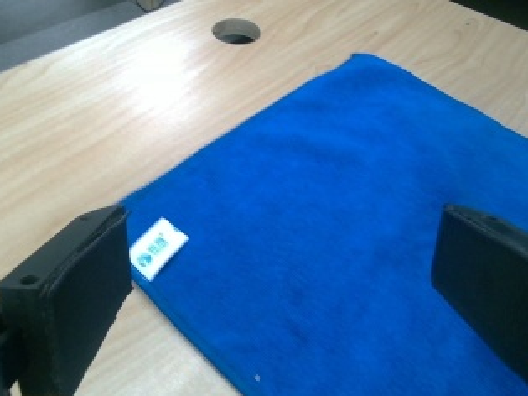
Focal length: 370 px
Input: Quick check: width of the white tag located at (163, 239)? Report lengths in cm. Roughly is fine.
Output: about 2 cm
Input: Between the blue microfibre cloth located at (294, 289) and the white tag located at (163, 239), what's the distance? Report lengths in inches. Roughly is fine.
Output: about 3 in
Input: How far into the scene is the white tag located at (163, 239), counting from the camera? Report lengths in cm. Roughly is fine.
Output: about 22 cm
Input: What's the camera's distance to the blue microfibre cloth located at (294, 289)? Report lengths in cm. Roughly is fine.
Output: about 21 cm
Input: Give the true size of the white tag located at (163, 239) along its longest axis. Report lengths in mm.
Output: about 32 mm
